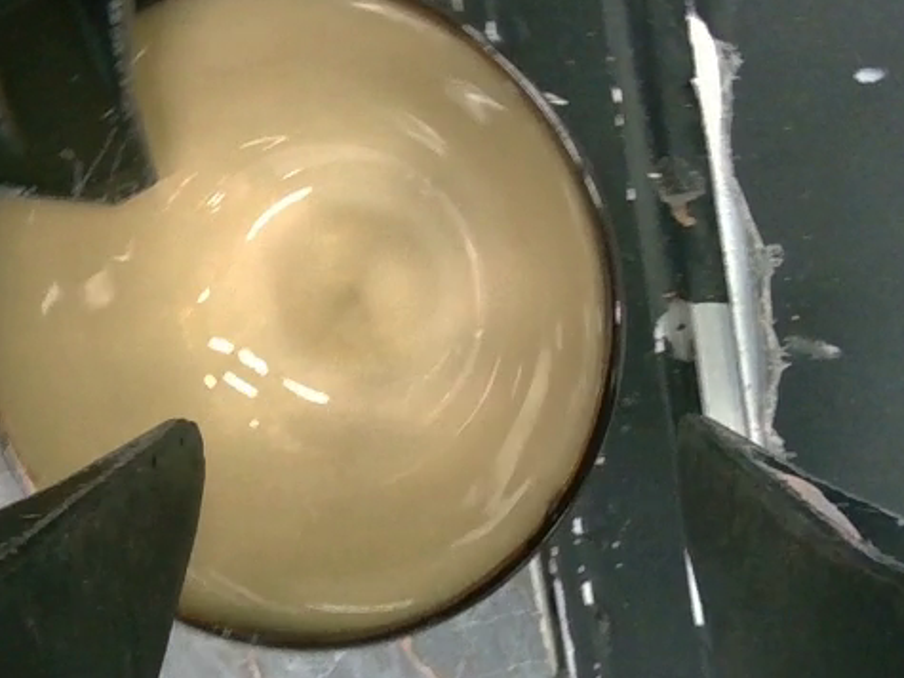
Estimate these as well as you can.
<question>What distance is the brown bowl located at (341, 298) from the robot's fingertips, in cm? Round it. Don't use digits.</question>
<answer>six centimetres</answer>
